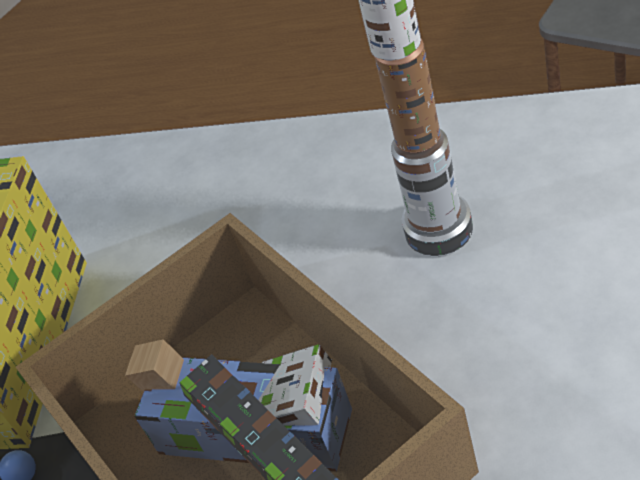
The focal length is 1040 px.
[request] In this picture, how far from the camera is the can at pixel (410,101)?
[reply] 44.0 in
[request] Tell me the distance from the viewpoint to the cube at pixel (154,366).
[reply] 43.3 in
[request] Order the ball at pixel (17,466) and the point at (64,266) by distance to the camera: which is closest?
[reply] The ball at pixel (17,466)
